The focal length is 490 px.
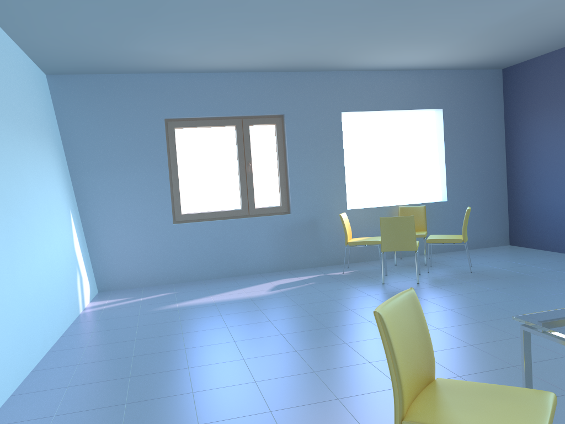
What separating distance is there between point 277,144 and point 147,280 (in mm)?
2306

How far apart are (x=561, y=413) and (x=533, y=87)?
5.27 meters

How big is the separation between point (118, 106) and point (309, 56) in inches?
89.2

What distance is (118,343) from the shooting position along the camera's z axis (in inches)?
145

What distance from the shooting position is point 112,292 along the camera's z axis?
18.4ft

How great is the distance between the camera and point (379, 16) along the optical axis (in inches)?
168

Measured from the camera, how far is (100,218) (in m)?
5.65

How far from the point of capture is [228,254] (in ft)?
19.8

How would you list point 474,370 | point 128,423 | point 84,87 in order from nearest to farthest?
point 128,423 < point 474,370 < point 84,87

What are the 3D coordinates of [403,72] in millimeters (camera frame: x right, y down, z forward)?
(1615, -1866, 6526)

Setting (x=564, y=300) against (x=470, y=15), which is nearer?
(x=564, y=300)

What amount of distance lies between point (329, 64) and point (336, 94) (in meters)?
0.49

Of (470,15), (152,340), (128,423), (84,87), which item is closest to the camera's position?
(128,423)

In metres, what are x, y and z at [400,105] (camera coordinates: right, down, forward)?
(1.57, -1.43, 6.53)

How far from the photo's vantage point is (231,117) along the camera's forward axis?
6.06 meters

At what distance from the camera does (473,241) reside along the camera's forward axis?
22.6ft

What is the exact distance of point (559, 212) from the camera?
611cm

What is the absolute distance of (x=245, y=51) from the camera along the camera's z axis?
5053mm

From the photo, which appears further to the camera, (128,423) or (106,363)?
(106,363)

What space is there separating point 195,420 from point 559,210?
549 centimetres

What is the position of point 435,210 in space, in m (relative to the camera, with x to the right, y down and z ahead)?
(2.10, -0.03, 6.72)

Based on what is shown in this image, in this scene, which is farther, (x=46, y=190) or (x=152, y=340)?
(x=46, y=190)

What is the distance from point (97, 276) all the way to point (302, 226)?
8.33 feet
